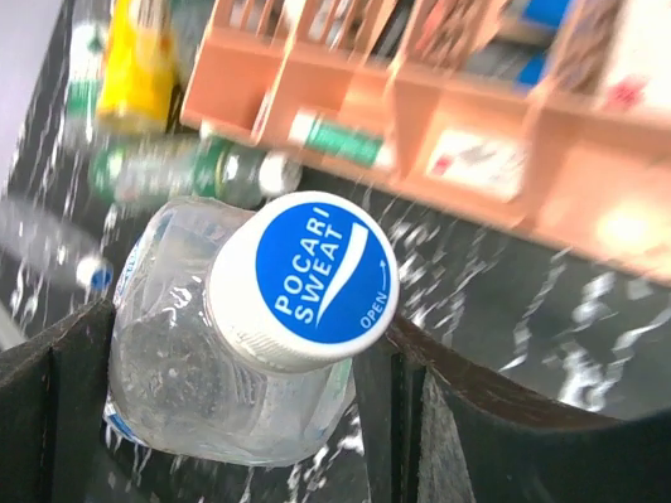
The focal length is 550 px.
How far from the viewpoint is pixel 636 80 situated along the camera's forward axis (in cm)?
29.4

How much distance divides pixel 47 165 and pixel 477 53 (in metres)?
0.536

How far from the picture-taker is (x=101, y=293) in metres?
0.565

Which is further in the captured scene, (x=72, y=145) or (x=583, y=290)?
(x=72, y=145)

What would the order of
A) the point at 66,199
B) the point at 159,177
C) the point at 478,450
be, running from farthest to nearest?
the point at 66,199
the point at 159,177
the point at 478,450

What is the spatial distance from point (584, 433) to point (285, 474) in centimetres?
42.6

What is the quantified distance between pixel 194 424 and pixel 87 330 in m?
0.035

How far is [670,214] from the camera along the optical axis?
12.48 inches

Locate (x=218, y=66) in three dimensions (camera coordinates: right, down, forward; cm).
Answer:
(-8.7, -13.7, 39.5)

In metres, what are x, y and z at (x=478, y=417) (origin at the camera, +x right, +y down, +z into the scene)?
(0.018, 0.021, 0.071)

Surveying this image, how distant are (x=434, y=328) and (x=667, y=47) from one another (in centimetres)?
20.4

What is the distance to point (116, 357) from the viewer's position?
0.126 metres

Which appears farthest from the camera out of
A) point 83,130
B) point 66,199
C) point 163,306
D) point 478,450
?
point 66,199

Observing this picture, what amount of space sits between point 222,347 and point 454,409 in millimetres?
60

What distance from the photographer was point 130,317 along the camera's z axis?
125 millimetres

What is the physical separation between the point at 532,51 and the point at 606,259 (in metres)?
0.134

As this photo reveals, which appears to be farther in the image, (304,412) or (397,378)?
(304,412)

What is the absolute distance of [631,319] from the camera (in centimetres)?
32.6

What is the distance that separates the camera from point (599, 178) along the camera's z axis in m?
0.335

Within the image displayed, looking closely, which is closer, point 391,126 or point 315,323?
point 315,323

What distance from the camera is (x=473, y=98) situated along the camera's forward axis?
0.303m

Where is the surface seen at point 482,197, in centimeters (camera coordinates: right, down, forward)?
(8.6, -3.2, 33.7)

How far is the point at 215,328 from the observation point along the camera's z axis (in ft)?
0.388
